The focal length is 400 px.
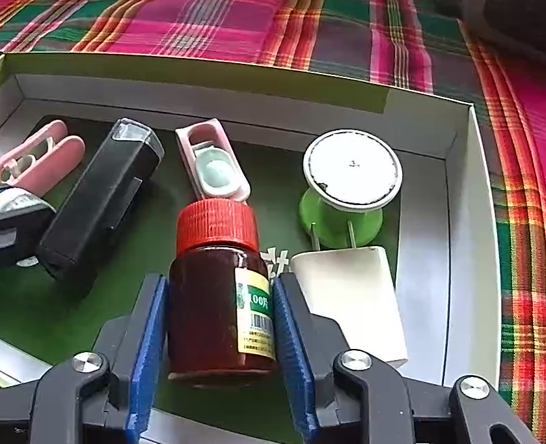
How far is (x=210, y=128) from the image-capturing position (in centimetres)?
15.5

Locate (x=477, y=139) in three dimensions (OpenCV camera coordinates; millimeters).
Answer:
(80, -29, 138)

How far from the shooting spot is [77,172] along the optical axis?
0.549 feet

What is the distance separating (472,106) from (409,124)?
0.03m

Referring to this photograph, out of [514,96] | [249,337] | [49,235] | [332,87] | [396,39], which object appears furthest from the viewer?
[396,39]

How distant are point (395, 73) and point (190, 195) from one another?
14.6 centimetres

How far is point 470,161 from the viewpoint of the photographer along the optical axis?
144 millimetres

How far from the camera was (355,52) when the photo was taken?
9.03 inches

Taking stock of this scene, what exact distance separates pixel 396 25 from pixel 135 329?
26.8 centimetres

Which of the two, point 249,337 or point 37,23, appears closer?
point 249,337

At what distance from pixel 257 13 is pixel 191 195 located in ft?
0.53

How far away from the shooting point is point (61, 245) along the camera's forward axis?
12.1 cm

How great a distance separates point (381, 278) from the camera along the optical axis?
124 mm

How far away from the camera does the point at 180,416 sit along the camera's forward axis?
4.60 inches

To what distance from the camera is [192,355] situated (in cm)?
9.6

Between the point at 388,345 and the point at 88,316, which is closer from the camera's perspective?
the point at 388,345

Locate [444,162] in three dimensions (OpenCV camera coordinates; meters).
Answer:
(0.082, -0.026, 0.175)

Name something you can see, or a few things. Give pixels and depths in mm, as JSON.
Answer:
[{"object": "brown bottle", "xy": [219, 302], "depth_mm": 100}, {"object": "white block", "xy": [353, 299], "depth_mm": 120}]
